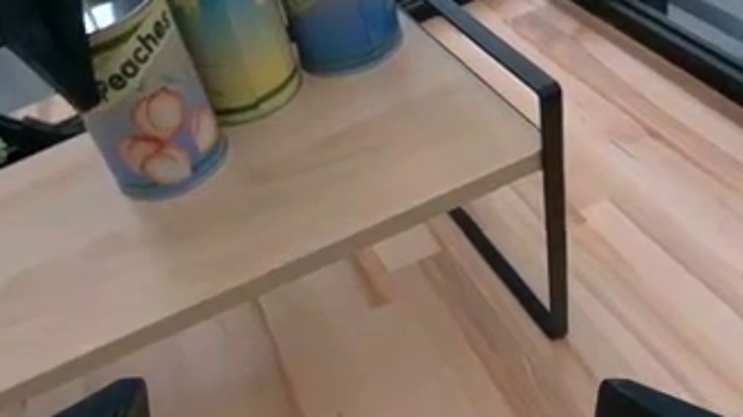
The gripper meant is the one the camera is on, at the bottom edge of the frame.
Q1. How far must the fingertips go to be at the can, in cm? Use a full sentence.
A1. The straight-line distance between the gripper tips and the can is 28.8cm.

